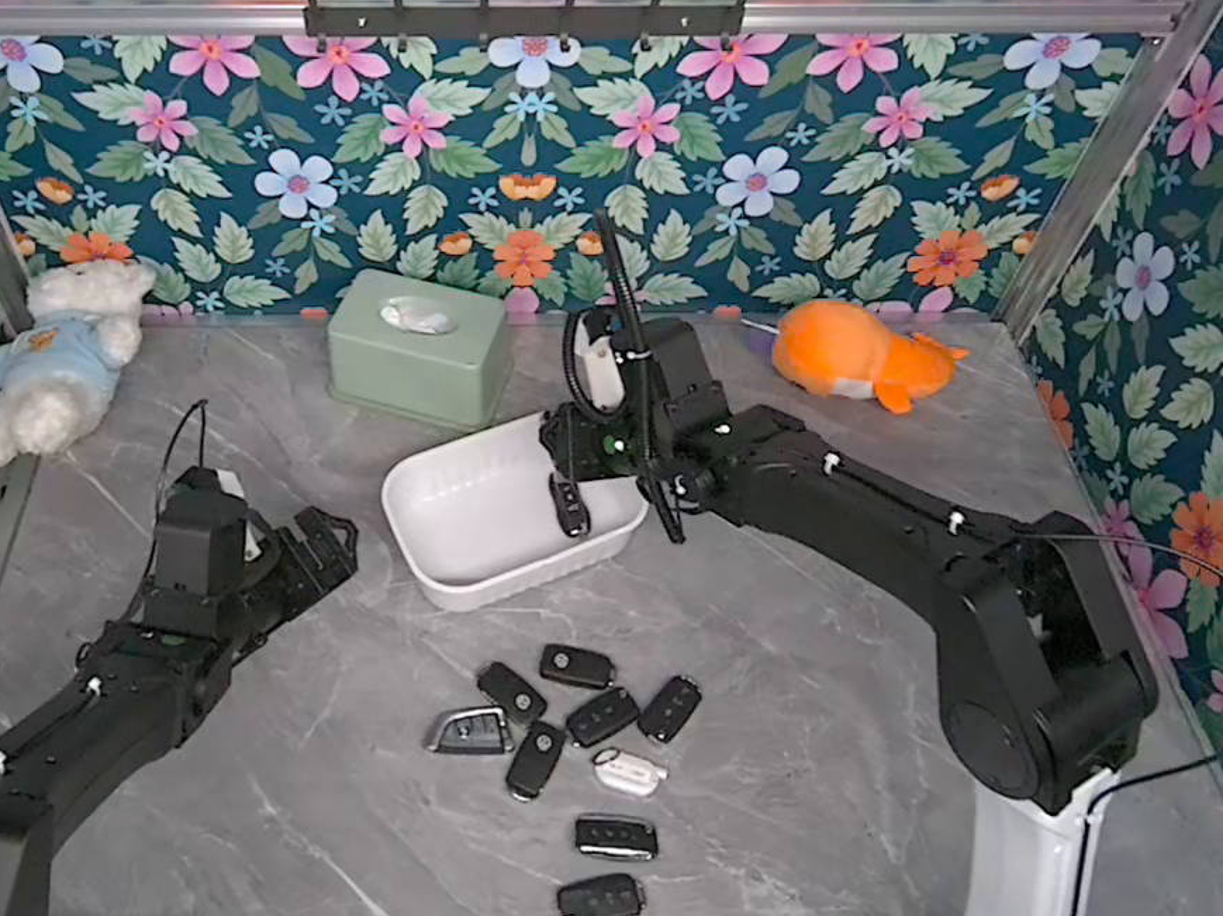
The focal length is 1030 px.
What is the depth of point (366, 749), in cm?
90.3
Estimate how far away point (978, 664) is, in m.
0.51
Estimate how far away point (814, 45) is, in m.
1.00
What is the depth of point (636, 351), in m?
0.74
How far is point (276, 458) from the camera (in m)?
1.10
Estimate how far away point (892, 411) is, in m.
1.11
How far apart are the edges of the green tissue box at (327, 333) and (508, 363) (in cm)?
19.7
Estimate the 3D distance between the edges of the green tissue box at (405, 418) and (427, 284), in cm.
14.6
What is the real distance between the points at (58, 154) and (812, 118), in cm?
78.7
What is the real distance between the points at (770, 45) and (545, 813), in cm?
74.1
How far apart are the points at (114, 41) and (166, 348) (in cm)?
35.8
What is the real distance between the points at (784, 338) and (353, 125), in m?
0.52
